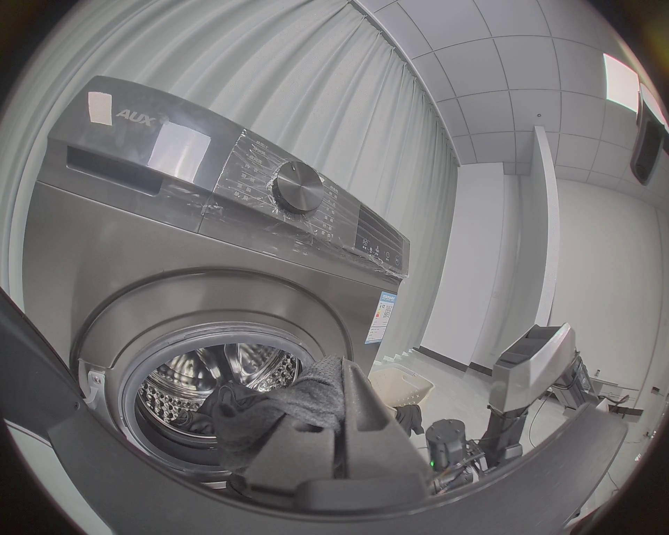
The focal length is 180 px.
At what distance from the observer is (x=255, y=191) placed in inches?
6.53

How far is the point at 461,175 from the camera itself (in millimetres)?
2315

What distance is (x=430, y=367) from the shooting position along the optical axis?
175.8 cm

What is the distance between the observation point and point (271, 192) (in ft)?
0.58

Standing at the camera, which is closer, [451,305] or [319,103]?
[319,103]

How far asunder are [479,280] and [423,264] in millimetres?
995

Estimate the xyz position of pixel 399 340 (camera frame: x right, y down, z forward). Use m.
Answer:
(0.697, 0.795, 1.785)

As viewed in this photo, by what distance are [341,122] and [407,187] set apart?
2.453ft

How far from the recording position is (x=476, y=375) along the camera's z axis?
165.7 cm

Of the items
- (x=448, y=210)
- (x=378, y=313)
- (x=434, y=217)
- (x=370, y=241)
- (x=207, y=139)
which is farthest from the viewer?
(x=448, y=210)

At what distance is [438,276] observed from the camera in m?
2.16

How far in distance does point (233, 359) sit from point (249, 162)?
0.53 meters

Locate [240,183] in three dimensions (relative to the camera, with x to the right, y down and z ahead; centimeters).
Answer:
(-9.2, -8.1, 15.5)

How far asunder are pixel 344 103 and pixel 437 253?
1.84 metres

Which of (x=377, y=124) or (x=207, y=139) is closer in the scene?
(x=207, y=139)

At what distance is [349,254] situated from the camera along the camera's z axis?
0.26 meters

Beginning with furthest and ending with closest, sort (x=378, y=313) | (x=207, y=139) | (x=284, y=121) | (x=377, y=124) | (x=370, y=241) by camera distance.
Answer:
1. (x=377, y=124)
2. (x=284, y=121)
3. (x=378, y=313)
4. (x=370, y=241)
5. (x=207, y=139)

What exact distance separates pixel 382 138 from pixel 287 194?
50.49 inches

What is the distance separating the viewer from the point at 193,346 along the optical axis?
156 millimetres

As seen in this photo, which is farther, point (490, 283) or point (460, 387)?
point (490, 283)

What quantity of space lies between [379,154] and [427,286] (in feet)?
5.03

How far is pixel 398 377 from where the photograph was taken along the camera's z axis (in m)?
0.84

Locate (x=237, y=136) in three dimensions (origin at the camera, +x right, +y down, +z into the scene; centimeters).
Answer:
(-10.1, -13.5, 14.8)
